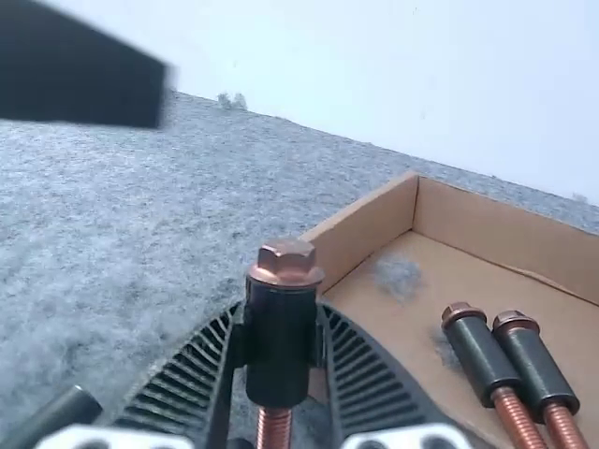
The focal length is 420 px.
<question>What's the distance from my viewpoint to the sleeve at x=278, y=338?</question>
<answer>~11.1 cm.</answer>
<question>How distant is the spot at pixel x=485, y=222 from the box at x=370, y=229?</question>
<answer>~7.2 cm.</answer>
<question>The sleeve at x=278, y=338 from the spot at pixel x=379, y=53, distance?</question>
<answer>~34.3 cm.</answer>
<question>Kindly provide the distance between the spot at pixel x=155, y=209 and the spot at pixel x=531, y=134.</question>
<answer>~30.1 cm.</answer>
